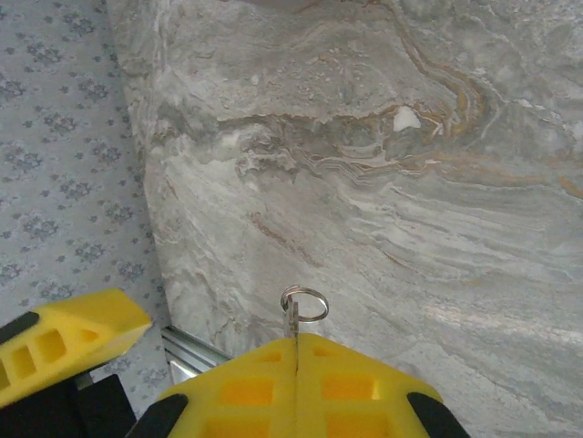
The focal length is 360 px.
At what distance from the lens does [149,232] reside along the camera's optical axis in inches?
28.45

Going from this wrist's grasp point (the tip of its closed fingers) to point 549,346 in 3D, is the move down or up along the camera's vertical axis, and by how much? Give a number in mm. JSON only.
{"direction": "down", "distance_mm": 46}

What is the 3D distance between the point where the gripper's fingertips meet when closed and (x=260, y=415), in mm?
36

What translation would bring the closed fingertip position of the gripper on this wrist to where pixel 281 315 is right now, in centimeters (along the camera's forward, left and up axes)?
(33.5, 1.6, -8.1)

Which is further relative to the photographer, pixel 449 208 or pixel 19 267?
pixel 19 267

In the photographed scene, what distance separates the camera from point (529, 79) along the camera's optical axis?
20.3 cm

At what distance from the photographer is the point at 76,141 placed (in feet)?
2.065

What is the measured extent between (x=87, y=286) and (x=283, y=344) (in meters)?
0.675

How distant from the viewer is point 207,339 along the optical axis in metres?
0.590

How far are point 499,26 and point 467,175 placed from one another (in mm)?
90

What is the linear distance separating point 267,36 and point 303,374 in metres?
0.347

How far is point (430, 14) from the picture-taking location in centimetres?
23.4

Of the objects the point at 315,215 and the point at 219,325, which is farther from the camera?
the point at 219,325

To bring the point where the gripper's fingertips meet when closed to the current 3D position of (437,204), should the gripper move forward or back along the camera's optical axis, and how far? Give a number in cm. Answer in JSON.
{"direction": "forward", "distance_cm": 16.6}

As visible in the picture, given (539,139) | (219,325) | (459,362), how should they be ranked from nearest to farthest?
1. (539,139)
2. (459,362)
3. (219,325)

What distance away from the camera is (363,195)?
0.305 m

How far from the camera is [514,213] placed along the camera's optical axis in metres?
0.224

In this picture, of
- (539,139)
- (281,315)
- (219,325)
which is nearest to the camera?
(539,139)

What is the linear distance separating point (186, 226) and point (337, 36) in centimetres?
37.2

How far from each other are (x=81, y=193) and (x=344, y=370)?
692mm

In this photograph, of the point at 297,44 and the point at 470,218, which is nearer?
the point at 470,218

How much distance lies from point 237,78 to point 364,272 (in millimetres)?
250

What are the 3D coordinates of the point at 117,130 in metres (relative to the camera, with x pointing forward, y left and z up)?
(0.677, 0.338, 0.168)

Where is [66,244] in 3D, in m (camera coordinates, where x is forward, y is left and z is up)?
(0.619, 0.398, -0.045)

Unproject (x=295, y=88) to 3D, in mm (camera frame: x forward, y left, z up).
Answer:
(334, -2, 122)

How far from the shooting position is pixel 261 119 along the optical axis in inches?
14.86

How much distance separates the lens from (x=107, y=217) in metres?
0.667
